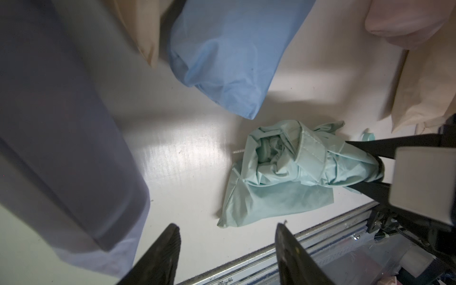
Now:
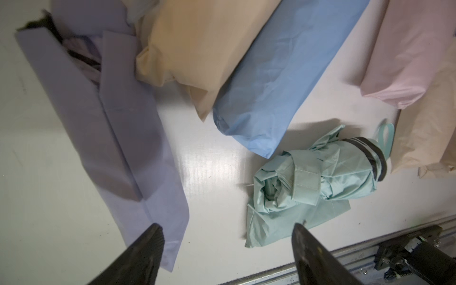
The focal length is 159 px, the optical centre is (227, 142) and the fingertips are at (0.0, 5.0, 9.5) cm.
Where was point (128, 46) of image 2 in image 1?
out of view
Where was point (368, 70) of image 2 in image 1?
[374, 1]
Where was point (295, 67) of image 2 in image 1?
out of view
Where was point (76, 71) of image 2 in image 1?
out of view
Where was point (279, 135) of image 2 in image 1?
[264, 84]
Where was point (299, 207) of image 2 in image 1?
[289, 189]
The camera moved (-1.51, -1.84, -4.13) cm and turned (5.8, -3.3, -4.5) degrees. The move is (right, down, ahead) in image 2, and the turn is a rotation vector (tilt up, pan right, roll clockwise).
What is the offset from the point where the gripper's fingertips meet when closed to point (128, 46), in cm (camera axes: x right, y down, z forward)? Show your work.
In image 1: out of view, so can't triangulate
Estimated depth ≈ 10.0 cm
Right of the camera ≈ -6.2 cm
Down from the camera ≈ -5.7 cm
From the fingertips = (right, down, depth) − fingertips = (-6.2, -5.7, 10.0) − (0.0, 5.0, 9.5) = (-6.2, -10.7, 0.5) cm
Is that point where the fingertips would close? no
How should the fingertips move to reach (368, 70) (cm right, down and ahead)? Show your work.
In image 1: (374, 1)
Lens distortion: small
Without the rotation = (374, 1) rotated by (-5.8, 3.3, 4.5) degrees = (389, 32)
Parallax in y = 32 − 70 = -38 px
Pixels from centre = 32 − 142 = -110 px
Depth = (focal length × move down − pixels from centre × move ahead) / parallax = (159 × (-1.84) − (-110) × (-4.13)) / (-38) = (-292.56 − 454.3) / (-38) = -746.86 / (-38) = 19.7 cm
Right of the camera ≈ 17.6 cm
Down from the camera ≈ -8.3 cm
From the fingertips = (right, down, depth) − fingertips = (17.6, -8.3, 19.7) − (0.0, 5.0, 9.5) = (17.6, -13.3, 10.2) cm
Is that point where the fingertips would close? no
